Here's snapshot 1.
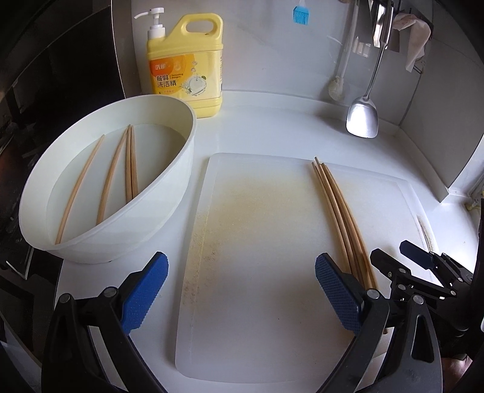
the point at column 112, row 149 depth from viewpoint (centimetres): 24.7
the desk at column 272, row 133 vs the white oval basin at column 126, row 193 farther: desk
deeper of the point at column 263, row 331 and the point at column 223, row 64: point at column 223, row 64
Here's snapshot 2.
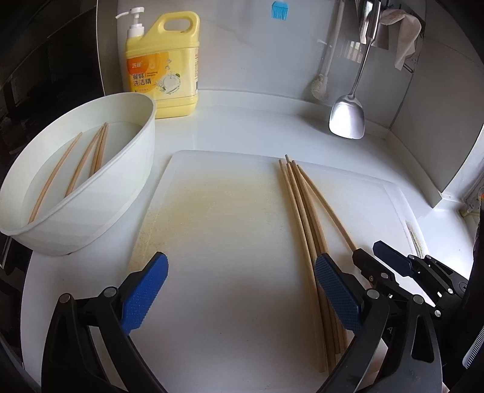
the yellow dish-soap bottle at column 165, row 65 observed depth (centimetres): 23.8
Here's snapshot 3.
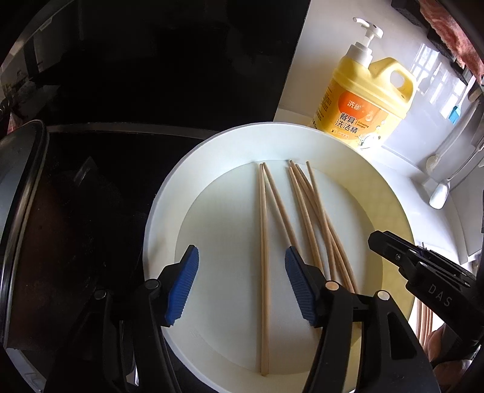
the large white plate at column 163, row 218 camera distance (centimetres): 14.0
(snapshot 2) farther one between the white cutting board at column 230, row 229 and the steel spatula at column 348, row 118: steel spatula
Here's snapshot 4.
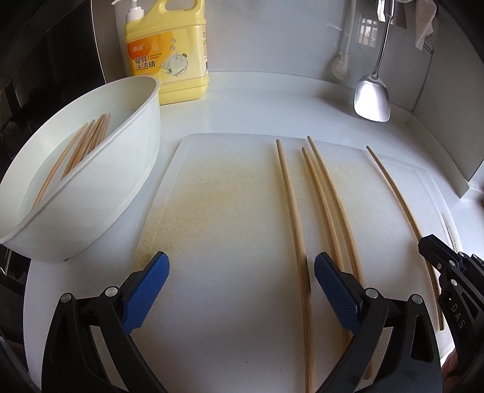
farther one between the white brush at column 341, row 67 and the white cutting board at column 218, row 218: white brush
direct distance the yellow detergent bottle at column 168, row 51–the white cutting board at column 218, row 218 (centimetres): 27.8
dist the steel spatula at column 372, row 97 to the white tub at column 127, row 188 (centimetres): 41.2
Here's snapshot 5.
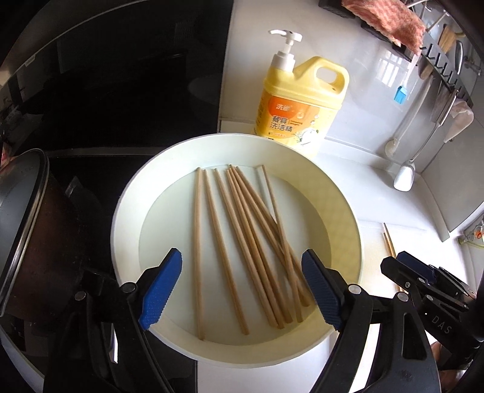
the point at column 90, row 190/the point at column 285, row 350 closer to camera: point at column 285, row 350
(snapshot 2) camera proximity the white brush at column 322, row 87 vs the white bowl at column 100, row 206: white bowl
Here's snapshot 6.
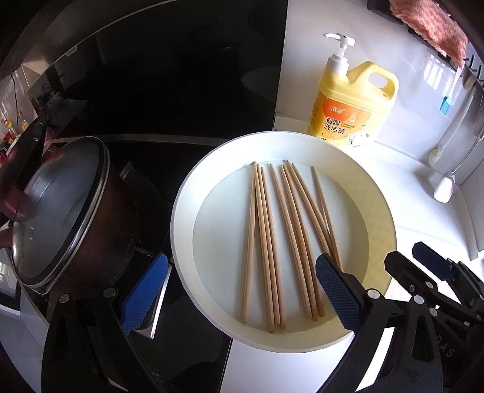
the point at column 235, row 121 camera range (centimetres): 31.8
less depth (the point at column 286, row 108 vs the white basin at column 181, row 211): white basin at column 181, row 211
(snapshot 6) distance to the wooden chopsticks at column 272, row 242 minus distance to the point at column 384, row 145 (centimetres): -10.8
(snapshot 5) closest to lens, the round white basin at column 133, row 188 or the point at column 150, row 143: round white basin at column 133, row 188
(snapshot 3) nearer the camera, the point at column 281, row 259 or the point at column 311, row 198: point at column 281, row 259
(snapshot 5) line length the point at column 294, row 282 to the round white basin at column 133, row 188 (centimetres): 22.5
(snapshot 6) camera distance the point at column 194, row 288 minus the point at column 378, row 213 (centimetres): -5.5
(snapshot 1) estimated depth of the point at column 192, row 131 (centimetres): 17.9
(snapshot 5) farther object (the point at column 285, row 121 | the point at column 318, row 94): point at column 285, row 121
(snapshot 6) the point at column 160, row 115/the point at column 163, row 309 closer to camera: point at column 163, row 309
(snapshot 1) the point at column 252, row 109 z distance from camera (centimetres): 38.5
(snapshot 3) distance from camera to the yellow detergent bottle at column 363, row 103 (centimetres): 18.5
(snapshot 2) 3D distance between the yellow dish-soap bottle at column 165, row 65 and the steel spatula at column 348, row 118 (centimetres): 37.4
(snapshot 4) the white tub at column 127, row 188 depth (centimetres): 13.5
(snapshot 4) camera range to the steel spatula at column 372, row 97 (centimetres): 24.8
